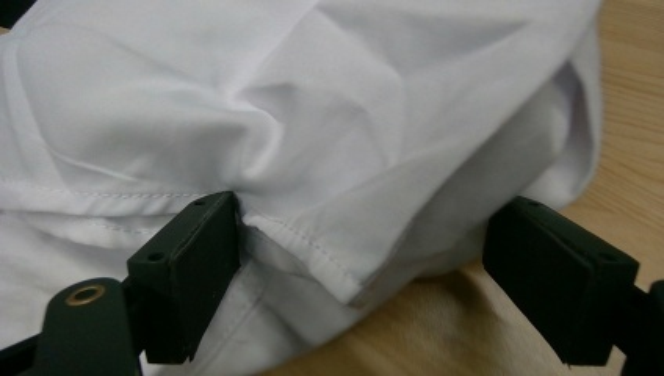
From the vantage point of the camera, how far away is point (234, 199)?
9.5 centimetres

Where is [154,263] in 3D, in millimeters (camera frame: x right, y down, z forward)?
(-32, 14, 62)

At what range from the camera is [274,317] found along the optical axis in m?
0.093

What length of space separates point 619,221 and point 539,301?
72 mm

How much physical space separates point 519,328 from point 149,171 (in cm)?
12.3

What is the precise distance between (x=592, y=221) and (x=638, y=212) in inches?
0.66

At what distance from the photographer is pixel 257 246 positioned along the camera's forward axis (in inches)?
3.73

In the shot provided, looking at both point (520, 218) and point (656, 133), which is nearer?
point (520, 218)

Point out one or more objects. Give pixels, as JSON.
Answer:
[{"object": "garment", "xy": [313, 102]}]

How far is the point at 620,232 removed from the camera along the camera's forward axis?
116 mm

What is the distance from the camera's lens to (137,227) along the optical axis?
0.106m

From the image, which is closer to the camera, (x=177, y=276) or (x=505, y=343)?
(x=177, y=276)

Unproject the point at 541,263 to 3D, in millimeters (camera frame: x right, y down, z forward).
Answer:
(45, 17, 73)

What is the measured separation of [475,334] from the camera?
4.13 inches

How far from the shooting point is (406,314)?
0.362ft

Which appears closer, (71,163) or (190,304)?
(190,304)

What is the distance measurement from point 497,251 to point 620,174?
0.080 metres

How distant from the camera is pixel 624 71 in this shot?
0.156 m
